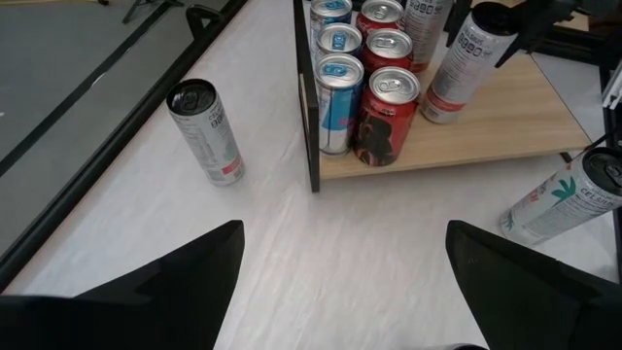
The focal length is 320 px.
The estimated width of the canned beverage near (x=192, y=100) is 5.3 centimeters.
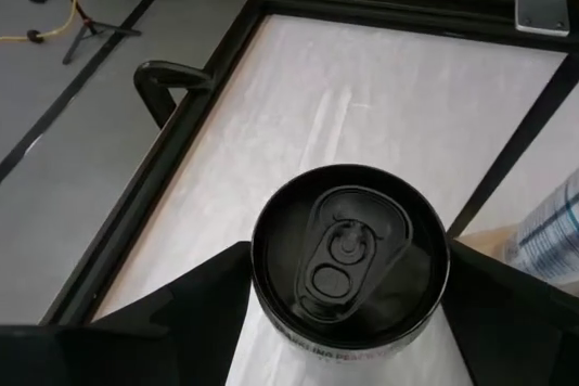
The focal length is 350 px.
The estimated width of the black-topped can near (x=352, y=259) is 5.1 centimeters.
